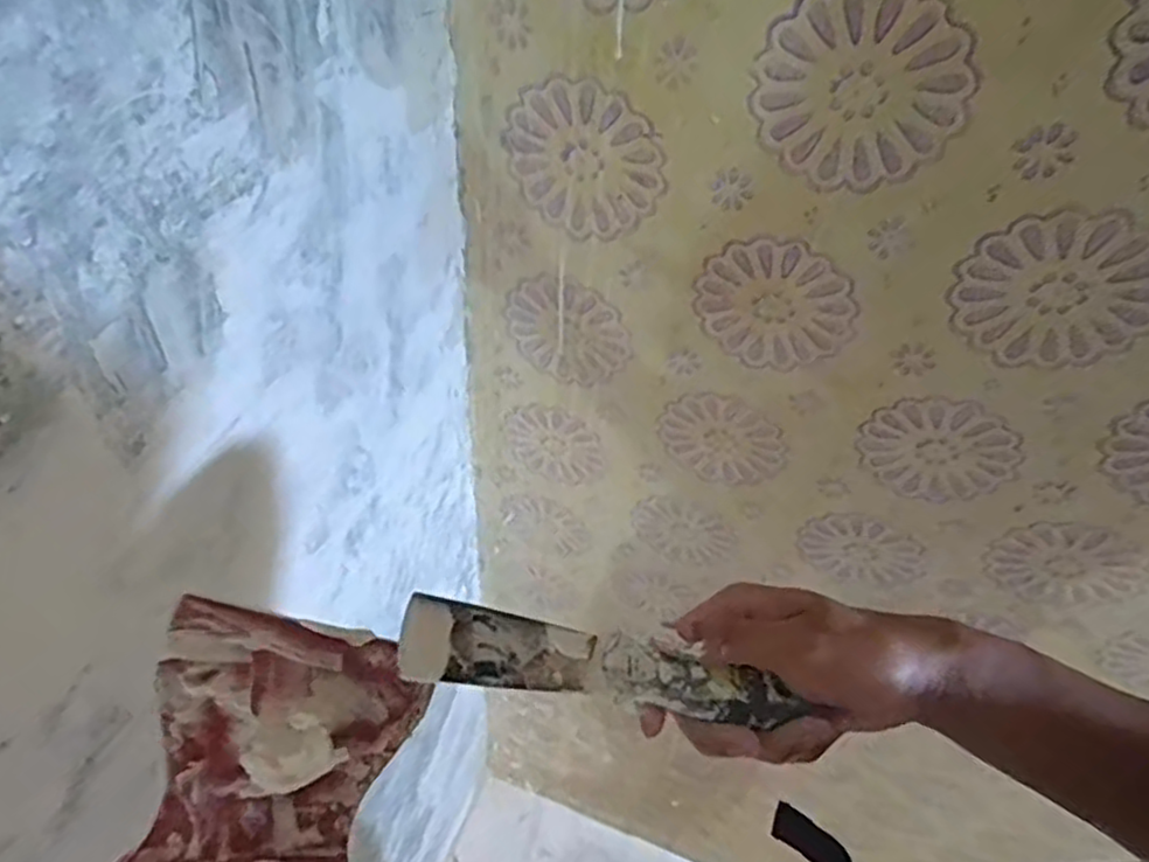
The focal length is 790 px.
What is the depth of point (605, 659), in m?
0.342
